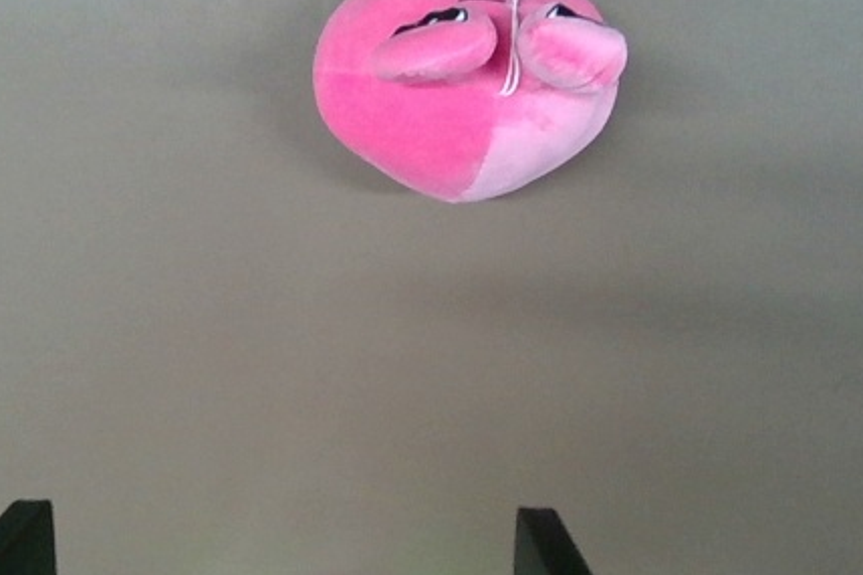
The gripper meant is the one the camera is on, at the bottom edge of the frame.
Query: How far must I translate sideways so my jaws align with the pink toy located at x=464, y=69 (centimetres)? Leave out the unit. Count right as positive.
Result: 7.2
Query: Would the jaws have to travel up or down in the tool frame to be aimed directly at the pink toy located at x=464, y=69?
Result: up
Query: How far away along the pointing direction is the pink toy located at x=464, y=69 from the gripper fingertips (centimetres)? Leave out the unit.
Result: 22.2
